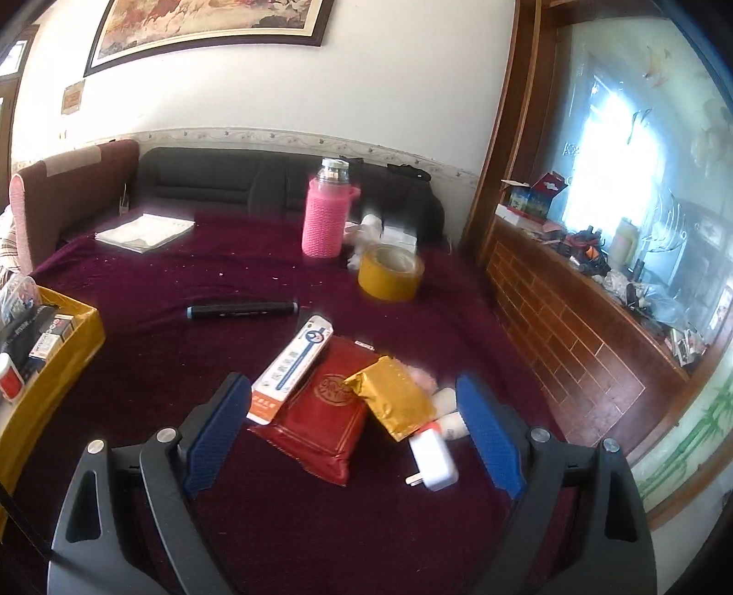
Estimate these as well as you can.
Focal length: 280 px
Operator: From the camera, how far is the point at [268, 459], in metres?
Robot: 0.191 metres
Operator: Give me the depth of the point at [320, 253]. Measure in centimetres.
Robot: 51.6 centimetres
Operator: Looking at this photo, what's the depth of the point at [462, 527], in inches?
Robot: 6.5 inches
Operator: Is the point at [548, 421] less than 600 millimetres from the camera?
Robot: yes
